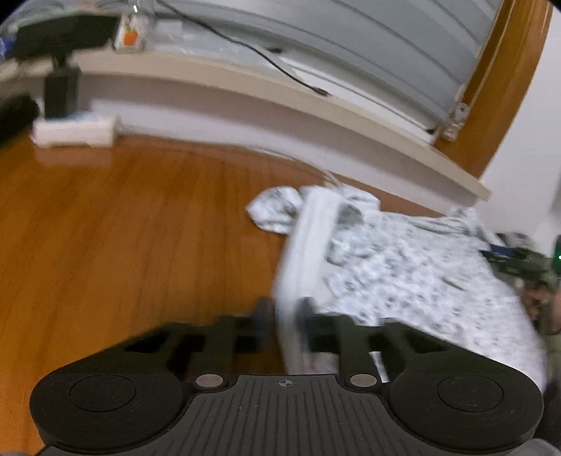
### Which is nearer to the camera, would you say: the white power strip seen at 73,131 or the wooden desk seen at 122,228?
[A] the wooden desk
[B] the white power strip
A

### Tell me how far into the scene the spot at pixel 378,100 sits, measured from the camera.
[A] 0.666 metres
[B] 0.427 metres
B

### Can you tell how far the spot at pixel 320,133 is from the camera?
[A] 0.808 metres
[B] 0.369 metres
B

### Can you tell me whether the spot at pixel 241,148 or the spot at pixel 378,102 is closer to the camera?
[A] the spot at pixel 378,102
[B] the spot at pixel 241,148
B

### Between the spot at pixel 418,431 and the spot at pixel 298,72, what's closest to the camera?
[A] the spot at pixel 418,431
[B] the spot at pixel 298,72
A

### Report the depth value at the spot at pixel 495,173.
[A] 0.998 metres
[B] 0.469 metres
B

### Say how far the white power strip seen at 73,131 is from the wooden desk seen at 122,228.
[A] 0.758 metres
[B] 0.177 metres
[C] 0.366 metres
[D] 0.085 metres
B

